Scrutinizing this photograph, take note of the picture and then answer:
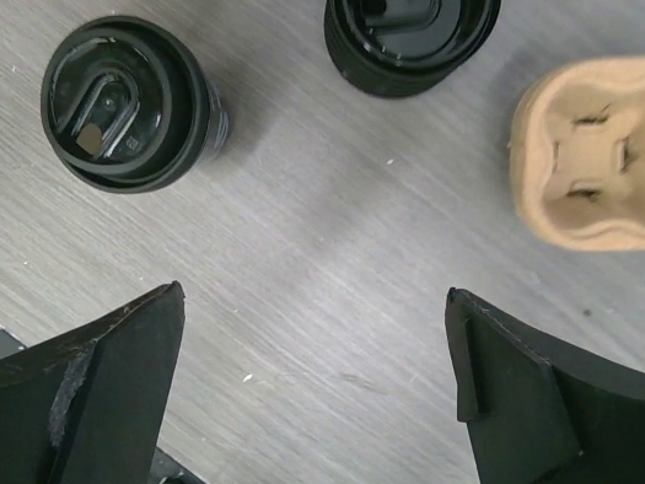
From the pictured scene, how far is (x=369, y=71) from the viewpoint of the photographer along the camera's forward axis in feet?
0.872

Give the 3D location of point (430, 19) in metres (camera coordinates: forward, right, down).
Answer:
(0.266, 0.060, -0.124)

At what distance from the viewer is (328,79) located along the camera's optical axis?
13.03 inches

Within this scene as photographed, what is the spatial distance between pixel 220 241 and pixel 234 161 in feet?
0.195

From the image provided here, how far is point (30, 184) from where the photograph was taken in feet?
1.178

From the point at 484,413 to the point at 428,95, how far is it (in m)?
0.259

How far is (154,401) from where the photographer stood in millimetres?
123

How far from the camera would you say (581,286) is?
34.1cm

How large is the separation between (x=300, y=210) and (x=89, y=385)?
0.264m

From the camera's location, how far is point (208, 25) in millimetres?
331

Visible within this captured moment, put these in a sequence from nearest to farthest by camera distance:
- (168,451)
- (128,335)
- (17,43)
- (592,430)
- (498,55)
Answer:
(592,430), (128,335), (498,55), (17,43), (168,451)

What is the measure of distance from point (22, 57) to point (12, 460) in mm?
366

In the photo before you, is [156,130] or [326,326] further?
[326,326]

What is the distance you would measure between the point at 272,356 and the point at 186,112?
0.201m

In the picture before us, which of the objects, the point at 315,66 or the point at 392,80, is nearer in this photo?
the point at 392,80

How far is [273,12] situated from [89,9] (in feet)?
0.431

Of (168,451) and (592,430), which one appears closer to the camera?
(592,430)

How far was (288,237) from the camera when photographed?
351 mm

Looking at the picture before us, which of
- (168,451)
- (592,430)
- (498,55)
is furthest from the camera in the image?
(168,451)

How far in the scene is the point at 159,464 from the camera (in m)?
0.390

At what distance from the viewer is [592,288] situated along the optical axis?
0.340 metres

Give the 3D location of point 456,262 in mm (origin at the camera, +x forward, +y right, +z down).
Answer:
(345, 96, 14)

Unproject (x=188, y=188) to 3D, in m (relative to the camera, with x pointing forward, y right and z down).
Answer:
(0.350, -0.098, -0.039)
